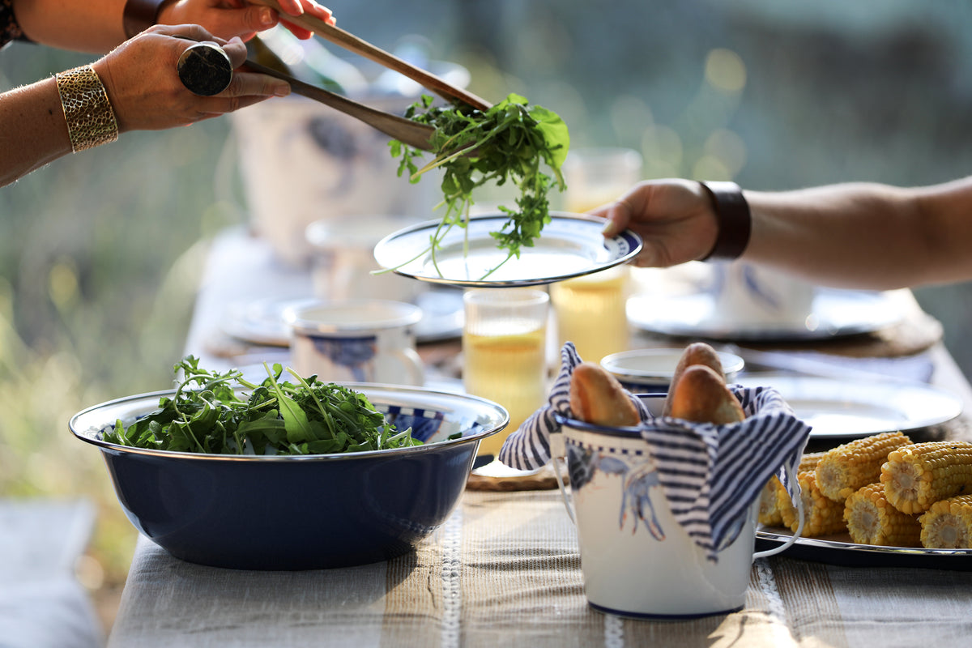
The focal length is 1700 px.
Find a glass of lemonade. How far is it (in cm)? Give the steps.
Position in the image: (505, 354)
Opposite edges: (497, 453), (505, 287)
Apparent size = sqrt((505 - 497)**2 + (453 - 287)**2) = 166 px
True size ~ 13.4 cm
Depth = focal length * true size / apparent size = 1700 * 13.4 / 166 = 137.2 cm
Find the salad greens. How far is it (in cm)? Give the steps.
Position in the image: (259, 417)
Opposite edges: (117, 423), (408, 428)
Apparent size = sqrt((408 - 117)**2 + (428 - 423)**2) = 291 px
True size ~ 19.0 cm
Depth = focal length * true size / apparent size = 1700 * 19.0 / 291 = 111.0 cm
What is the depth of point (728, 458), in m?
0.98
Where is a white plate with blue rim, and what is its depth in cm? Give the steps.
Position in the image: (756, 330)
Opposite edges: (628, 317), (902, 316)
Apparent size = sqrt((902 - 628)**2 + (317 - 316)**2) = 274 px
True size ~ 28.5 cm
Depth = focal length * true size / apparent size = 1700 * 28.5 / 274 = 176.8 cm
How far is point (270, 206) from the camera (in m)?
2.03
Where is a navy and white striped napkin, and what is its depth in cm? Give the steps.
Position in the image: (689, 456)
Opposite edges: (517, 429), (794, 471)
Apparent size = sqrt((794 - 517)**2 + (471 - 429)**2) = 280 px
True size ~ 16.2 cm
Depth = focal length * true size / apparent size = 1700 * 16.2 / 280 = 98.4 cm
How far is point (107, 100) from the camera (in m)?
1.18
